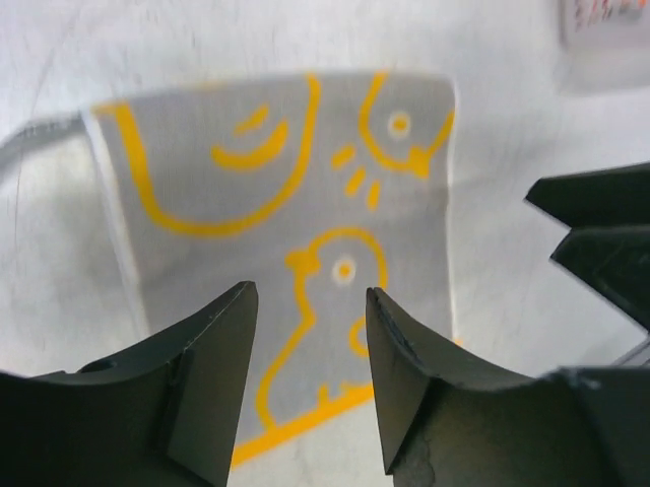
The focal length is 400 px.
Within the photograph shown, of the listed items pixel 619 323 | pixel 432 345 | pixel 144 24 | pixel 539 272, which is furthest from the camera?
pixel 619 323

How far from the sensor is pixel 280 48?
0.817 ft

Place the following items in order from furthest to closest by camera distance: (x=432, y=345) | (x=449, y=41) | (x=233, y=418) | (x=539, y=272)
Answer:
(x=539, y=272) → (x=449, y=41) → (x=233, y=418) → (x=432, y=345)

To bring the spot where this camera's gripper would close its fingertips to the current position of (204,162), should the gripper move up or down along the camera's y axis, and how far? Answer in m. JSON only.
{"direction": "up", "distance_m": 0.067}

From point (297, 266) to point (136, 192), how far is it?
11.0cm

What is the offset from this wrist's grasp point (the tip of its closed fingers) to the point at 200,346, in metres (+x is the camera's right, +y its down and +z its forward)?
(-0.022, 0.005, -0.061)

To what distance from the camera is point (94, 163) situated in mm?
205

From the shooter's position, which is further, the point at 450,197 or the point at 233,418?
the point at 450,197

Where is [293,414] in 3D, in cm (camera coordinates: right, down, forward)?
(-2.2, 12.0, 28.8)

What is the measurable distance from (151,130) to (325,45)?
128 millimetres

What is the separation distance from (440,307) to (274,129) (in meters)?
0.212

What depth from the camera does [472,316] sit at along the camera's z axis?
379 millimetres

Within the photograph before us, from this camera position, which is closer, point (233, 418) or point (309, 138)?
point (233, 418)

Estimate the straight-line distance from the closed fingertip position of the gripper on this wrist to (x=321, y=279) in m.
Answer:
0.136

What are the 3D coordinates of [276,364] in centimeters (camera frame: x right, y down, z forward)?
(-3.2, 8.1, 27.5)

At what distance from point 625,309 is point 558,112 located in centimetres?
35.6

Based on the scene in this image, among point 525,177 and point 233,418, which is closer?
point 233,418

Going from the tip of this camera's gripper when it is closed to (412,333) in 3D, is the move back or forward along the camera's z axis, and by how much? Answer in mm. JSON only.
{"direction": "back", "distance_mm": 53}

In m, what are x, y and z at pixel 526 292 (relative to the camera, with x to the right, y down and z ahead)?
(0.216, 0.047, 0.421)

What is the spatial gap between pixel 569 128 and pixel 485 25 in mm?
162

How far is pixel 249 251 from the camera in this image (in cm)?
25.5

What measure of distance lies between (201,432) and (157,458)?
21 millimetres

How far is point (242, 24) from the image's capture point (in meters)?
0.235

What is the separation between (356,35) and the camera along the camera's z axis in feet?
0.906

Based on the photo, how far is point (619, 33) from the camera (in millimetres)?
447

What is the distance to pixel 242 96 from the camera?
0.240 m

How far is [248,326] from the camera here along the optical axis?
14.0 cm
